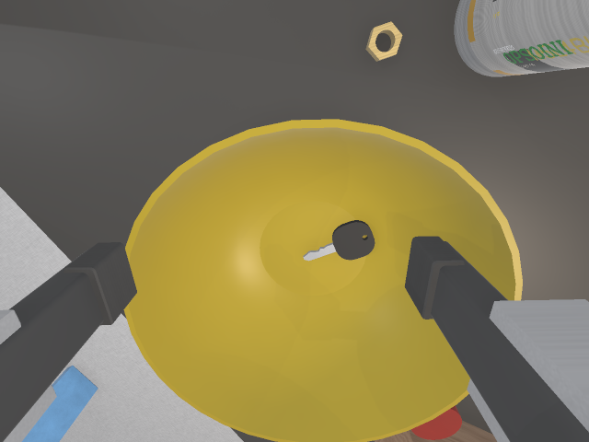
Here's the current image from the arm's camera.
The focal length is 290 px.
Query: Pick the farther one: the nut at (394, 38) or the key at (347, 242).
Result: The key.
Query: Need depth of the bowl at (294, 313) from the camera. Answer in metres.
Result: 0.233 metres.
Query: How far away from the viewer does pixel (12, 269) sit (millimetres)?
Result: 1043 millimetres.
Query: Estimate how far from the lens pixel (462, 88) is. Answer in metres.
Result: 0.174 metres.
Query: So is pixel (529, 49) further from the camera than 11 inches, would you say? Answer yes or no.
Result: No.
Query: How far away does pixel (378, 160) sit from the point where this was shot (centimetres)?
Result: 15.5 centimetres.
